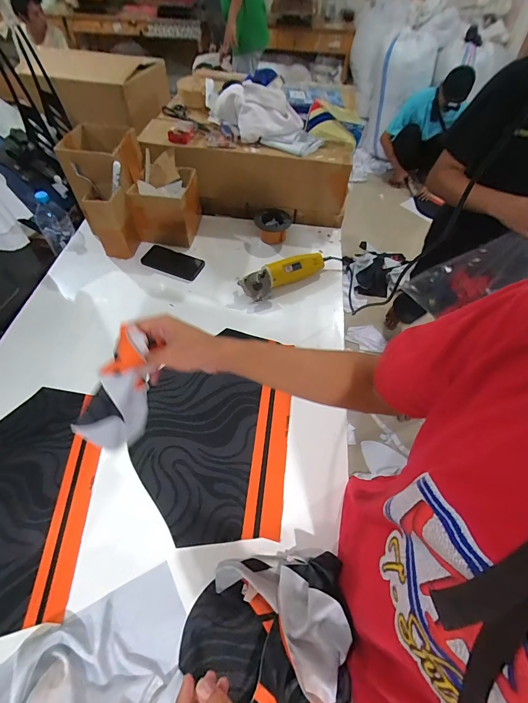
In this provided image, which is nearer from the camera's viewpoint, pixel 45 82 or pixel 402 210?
pixel 45 82

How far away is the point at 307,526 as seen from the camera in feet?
1.908

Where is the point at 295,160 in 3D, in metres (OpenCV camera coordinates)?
(0.087, -0.529, 0.923)

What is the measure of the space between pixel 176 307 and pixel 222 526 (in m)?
0.519

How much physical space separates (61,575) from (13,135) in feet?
4.008

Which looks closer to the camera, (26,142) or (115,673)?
(115,673)

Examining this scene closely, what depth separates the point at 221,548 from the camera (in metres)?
0.556

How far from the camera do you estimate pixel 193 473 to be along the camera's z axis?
61.6cm

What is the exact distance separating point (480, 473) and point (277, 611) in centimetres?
40.5

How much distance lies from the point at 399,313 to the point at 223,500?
1.039 m

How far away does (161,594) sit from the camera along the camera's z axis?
519 mm

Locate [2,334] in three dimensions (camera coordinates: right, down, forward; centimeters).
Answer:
(-62.1, -4.0, 79.3)

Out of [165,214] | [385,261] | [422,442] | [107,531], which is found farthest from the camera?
[385,261]

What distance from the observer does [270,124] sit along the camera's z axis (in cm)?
92.7

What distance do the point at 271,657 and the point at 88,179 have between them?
102.2 centimetres

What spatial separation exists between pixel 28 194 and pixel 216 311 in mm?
794

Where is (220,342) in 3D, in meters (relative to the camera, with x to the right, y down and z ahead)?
(-0.059, -0.012, 0.446)

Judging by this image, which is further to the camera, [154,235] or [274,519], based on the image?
[154,235]

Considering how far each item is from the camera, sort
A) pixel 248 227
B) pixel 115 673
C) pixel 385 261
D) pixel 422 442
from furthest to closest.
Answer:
pixel 385 261 → pixel 248 227 → pixel 115 673 → pixel 422 442

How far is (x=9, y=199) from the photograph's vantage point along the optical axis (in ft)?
2.443

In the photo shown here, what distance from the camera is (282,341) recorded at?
80.0 centimetres

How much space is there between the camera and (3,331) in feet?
2.600

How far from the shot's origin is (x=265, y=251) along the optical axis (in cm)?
99.6
